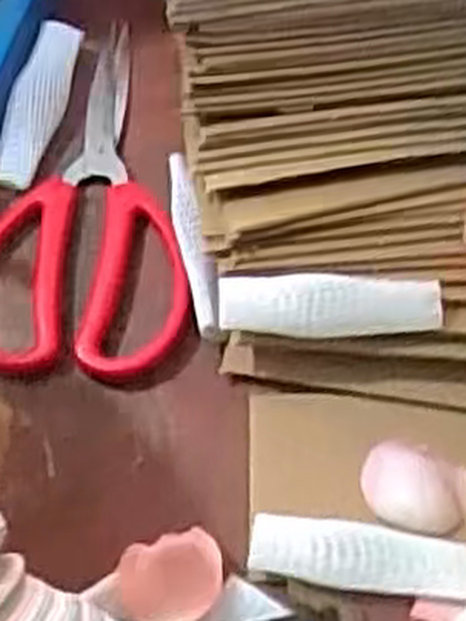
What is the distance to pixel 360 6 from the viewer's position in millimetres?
484

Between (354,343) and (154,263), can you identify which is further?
(154,263)

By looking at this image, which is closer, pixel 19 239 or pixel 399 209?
pixel 399 209

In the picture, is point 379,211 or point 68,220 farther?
point 68,220

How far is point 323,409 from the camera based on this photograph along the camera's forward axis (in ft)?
1.521

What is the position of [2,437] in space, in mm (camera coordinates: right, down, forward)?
(-100, 55, 470)

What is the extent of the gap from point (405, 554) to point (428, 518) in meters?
0.022

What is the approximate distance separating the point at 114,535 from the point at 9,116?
8.01 inches

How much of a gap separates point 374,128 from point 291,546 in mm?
180

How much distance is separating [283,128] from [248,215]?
0.151 ft

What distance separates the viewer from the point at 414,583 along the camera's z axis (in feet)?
1.372

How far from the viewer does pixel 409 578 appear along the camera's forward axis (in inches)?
16.46

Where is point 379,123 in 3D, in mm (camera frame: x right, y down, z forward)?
(63, -81, 467)

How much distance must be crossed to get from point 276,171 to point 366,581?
0.569ft

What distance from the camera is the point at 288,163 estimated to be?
46.2 cm

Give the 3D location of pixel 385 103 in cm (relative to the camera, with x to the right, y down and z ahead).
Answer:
(6.6, -9.0, 46.9)

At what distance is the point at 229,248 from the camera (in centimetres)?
45.1

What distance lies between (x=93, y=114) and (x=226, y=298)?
144 millimetres

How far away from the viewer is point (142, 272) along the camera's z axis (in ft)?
1.613

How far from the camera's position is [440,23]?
0.477m

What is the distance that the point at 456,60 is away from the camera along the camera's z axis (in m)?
0.472
